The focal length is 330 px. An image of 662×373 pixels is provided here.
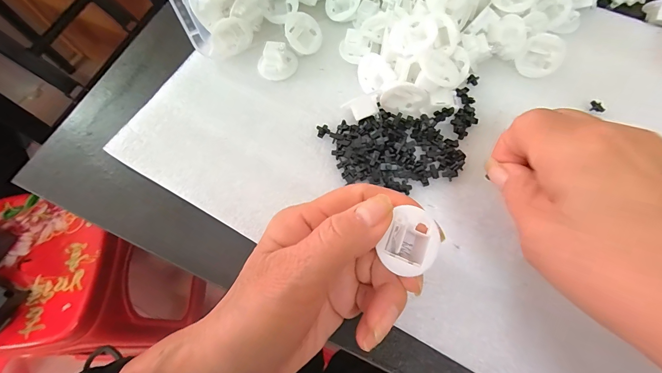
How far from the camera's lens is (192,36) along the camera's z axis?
0.257m

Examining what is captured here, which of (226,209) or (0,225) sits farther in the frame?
(0,225)

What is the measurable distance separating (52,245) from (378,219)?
0.671 meters

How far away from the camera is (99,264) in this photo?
0.551 metres

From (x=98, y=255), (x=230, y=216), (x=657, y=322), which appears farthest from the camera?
(x=98, y=255)

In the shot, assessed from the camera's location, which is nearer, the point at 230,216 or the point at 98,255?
the point at 230,216

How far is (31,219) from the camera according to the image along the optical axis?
0.592 meters

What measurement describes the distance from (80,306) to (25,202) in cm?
22.5

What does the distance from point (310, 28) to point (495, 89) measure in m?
0.156

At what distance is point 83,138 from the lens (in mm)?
268

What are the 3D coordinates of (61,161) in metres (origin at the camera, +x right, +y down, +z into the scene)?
(-0.214, -0.020, 0.261)

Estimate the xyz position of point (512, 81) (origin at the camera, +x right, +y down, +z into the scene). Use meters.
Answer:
(0.145, -0.084, 0.262)

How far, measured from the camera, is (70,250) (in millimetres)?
569

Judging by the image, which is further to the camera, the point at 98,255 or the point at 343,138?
the point at 98,255

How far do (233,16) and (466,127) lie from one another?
0.198 m

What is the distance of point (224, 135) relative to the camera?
252 mm

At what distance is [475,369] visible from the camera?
0.614 ft

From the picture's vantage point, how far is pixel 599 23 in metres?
0.279

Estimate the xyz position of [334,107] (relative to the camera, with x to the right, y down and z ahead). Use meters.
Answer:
(0.003, -0.063, 0.260)

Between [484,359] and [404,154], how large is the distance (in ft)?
0.438

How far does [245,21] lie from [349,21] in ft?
0.290

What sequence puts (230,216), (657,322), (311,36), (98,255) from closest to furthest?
(657,322) → (230,216) → (311,36) → (98,255)

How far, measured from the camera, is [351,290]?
184mm
